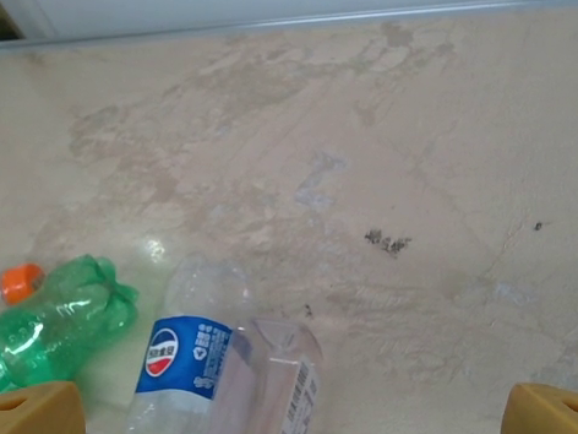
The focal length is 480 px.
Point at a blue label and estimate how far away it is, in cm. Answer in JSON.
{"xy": [186, 350], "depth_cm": 26.1}
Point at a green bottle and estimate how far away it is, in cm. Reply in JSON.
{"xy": [44, 337], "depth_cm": 29.2}
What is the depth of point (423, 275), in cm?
31.8
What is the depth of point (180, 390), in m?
0.252
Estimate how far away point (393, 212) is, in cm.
35.2
